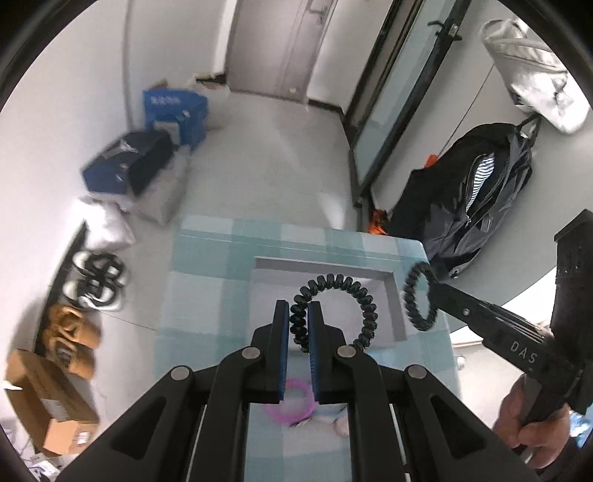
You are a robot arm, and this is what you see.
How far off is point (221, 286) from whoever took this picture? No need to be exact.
Around 28 centimetres
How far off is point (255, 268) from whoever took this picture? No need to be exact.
Around 26 centimetres
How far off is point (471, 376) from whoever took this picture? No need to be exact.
Around 74 centimetres
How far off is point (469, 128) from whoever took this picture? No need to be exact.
Around 47 centimetres
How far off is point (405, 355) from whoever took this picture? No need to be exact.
Around 28 centimetres
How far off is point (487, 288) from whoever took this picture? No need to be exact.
Around 39 centimetres
